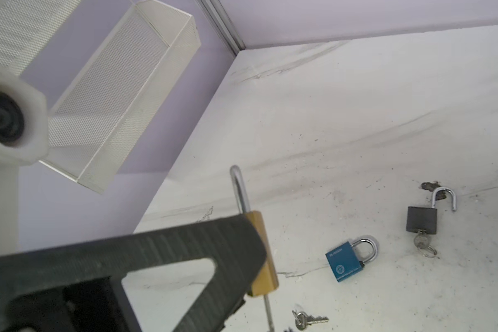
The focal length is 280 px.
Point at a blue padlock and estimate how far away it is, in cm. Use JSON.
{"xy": [347, 264], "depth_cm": 34.5}
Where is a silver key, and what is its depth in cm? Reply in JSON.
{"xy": [302, 318], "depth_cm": 35.3}
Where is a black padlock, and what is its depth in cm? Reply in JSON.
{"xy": [421, 217], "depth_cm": 33.4}
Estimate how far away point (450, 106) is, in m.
0.392
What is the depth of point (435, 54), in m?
0.443
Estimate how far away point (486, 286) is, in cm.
28.5
